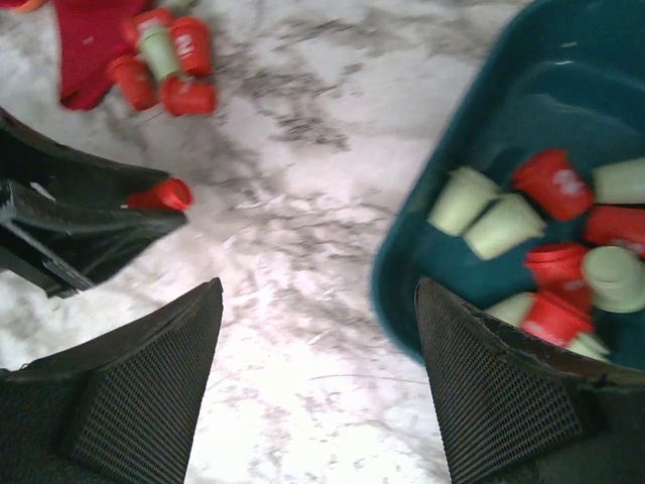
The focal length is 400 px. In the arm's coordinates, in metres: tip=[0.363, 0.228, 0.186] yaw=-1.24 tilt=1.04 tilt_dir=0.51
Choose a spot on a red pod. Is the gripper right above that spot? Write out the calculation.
Red pod: pixel (547, 176)
Spot straight below the gripper: (366, 294)
Offset right in the picture: about 0.114 m
Offset up in the picture: about 0.074 m
Picture right, in the arm's axes = (cos(yaw), sin(yaw)) = (cos(-1.24), sin(-1.24)) = (0.325, -0.946)
Picture up, in the arm's axes = (-sin(yaw), cos(yaw)) = (0.946, 0.325)
Move = offset right * picture right + offset up * picture up = 0.114 * (0.325, -0.946) + 0.074 * (0.946, 0.325) = (0.107, -0.084) m
New position = tip + move = (0.363, 0.228) + (0.107, -0.084) = (0.470, 0.144) m
Distance to move = sqrt(0.107^2 + (-0.084)^2) = 0.136 m
Lined up (within 0.02 m)? 0.136 >= 0.02, so no
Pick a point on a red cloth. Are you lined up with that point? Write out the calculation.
Red cloth: pixel (93, 42)
Spot straight below the gripper: (366, 294)
Offset right in the picture: about -0.291 m
Offset up in the picture: about 0.263 m
Picture right, in the arm's axes = (cos(yaw), sin(yaw)) = (cos(-1.24), sin(-1.24)) = (0.325, -0.946)
Picture up, in the arm's axes = (-sin(yaw), cos(yaw)) = (0.946, 0.325)
Move = offset right * picture right + offset up * picture up = -0.291 * (0.325, -0.946) + 0.263 * (0.946, 0.325) = (0.154, 0.361) m
New position = tip + move = (0.363, 0.228) + (0.154, 0.361) = (0.517, 0.589) m
Distance to move = sqrt(0.154^2 + 0.361^2) = 0.392 m
Lined up (within 0.02 m)? 0.392 >= 0.02, so no
